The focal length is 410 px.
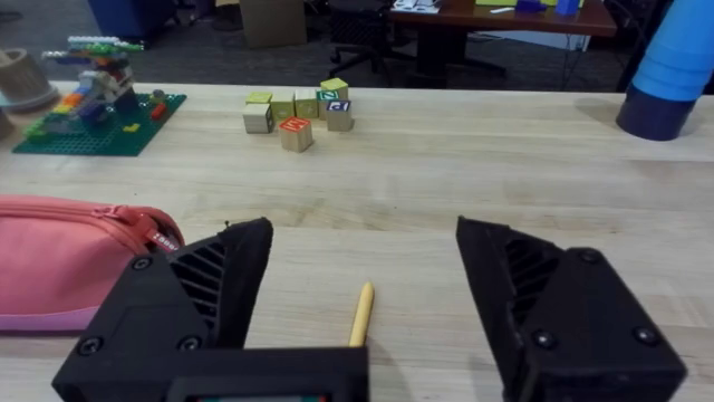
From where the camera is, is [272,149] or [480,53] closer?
[272,149]

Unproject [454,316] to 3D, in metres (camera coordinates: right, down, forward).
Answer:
(0.074, 0.098, 0.328)

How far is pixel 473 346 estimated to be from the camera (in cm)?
30.8

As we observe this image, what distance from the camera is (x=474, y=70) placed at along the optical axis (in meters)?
2.61

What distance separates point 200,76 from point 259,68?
1.316 ft

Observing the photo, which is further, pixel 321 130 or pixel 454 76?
pixel 454 76

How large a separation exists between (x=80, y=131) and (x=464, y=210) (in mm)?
504

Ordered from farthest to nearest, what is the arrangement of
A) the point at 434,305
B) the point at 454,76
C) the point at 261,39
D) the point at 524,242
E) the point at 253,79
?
the point at 261,39 → the point at 253,79 → the point at 454,76 → the point at 434,305 → the point at 524,242

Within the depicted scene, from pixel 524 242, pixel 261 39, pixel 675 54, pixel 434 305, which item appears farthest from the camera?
pixel 261 39

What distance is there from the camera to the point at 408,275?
36.0 cm

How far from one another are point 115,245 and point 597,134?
55.3 centimetres

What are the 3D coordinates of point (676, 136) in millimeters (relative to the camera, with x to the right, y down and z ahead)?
(402, -75, 520)

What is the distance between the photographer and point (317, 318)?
0.33m

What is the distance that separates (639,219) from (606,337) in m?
0.38

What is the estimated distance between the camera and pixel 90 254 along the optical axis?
11.27 inches

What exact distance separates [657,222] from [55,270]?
525mm

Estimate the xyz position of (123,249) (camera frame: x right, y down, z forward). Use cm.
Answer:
(-17.0, 3.9, 29.1)

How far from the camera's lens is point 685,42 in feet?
1.48

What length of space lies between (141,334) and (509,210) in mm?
379

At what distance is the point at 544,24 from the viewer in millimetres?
1206

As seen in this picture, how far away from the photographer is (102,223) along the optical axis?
0.29m

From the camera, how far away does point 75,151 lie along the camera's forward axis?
509mm

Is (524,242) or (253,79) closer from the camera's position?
(524,242)
